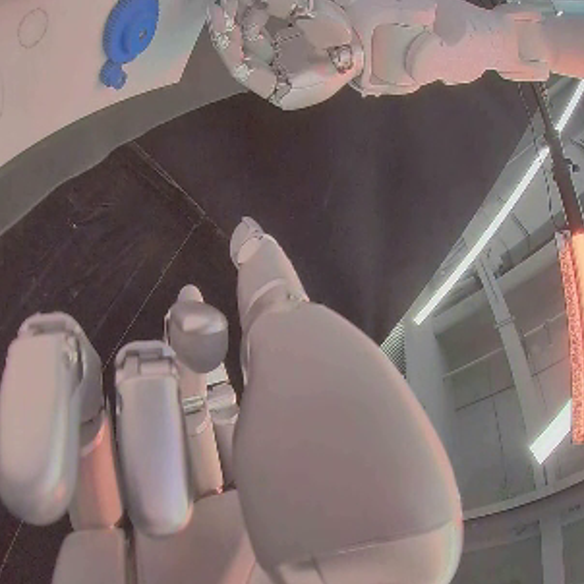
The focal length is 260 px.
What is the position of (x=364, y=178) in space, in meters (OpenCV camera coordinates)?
(0.268, -0.336, 0.920)

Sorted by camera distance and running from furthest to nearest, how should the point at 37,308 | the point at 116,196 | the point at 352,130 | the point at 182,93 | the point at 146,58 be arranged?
the point at 352,130, the point at 116,196, the point at 37,308, the point at 182,93, the point at 146,58

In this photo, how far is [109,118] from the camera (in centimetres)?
22.7

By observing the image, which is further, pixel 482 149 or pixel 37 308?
pixel 482 149

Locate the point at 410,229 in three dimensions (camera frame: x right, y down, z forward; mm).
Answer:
(507, -222, 1051)

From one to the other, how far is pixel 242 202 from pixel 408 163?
630 millimetres

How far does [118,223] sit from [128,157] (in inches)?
8.51

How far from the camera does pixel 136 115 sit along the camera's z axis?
273 mm

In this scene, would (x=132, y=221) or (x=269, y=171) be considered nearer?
(x=132, y=221)

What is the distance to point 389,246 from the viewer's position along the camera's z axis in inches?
42.15

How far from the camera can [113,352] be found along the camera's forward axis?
1.810 ft

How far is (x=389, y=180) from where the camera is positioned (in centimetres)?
93.1

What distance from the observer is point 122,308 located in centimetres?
61.2

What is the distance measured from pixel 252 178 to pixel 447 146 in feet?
2.467

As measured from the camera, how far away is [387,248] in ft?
3.518

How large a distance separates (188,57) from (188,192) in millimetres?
615

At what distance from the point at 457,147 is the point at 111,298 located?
49.79 inches

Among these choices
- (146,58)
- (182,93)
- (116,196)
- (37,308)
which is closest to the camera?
(146,58)

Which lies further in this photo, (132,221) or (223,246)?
(223,246)

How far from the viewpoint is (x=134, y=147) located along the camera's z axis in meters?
0.759

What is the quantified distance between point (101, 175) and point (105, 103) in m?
0.609

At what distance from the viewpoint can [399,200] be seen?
3.208 ft

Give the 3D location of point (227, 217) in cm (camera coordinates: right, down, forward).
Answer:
(-23.4, -22.2, 92.8)
